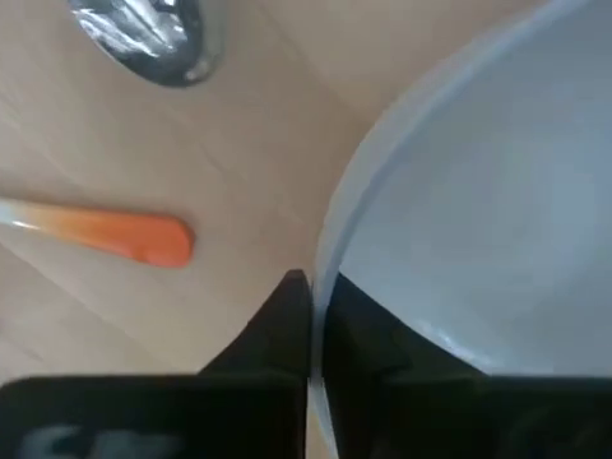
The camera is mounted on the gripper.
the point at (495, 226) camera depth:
14.9 centimeters
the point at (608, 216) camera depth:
14.8 centimeters
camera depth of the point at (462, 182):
13.9 centimeters
